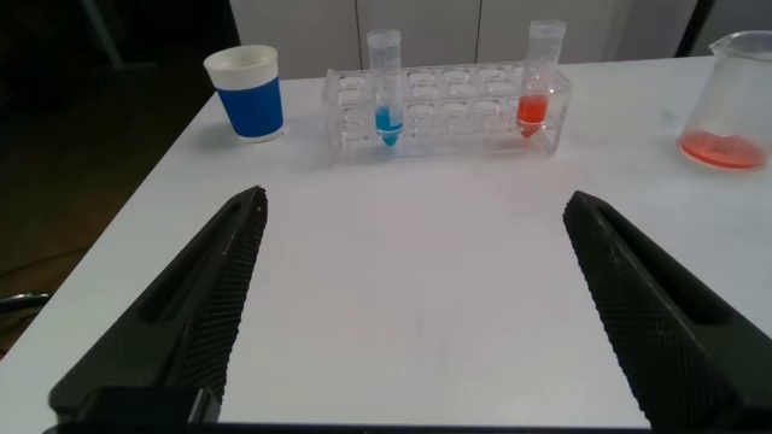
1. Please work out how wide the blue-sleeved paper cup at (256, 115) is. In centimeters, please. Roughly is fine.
6 cm
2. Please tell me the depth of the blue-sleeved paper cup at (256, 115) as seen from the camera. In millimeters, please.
436 mm
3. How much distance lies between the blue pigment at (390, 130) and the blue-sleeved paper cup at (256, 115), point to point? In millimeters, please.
156 mm
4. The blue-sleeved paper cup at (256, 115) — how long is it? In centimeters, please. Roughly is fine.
11 cm
